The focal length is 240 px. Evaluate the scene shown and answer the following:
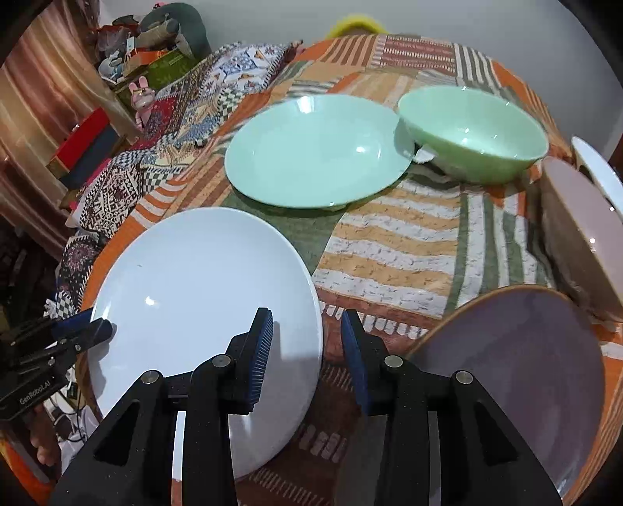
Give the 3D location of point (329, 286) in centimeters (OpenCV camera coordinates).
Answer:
(1.5, 1.7, 14.3)

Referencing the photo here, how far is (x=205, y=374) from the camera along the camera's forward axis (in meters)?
0.068

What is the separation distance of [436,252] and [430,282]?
0.021 meters

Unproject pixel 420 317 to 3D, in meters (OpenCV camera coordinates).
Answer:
(0.062, 0.031, 0.116)

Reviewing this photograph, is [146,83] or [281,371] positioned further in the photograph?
[146,83]

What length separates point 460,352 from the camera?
0.315 feet

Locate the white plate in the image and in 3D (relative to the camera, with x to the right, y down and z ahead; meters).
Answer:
[202, 296], at (-0.071, 0.026, 0.154)

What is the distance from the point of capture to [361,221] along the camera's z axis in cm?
16.2

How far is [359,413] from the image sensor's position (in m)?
0.102

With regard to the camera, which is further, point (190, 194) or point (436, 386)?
point (190, 194)

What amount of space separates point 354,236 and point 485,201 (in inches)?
4.11

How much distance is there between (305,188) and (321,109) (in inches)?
5.25

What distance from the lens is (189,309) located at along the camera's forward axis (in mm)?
152

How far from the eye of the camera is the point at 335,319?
133 mm

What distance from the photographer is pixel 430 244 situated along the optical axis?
135 mm

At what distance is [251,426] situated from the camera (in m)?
0.100

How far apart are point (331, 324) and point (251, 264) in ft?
0.203

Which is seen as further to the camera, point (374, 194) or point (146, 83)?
point (146, 83)
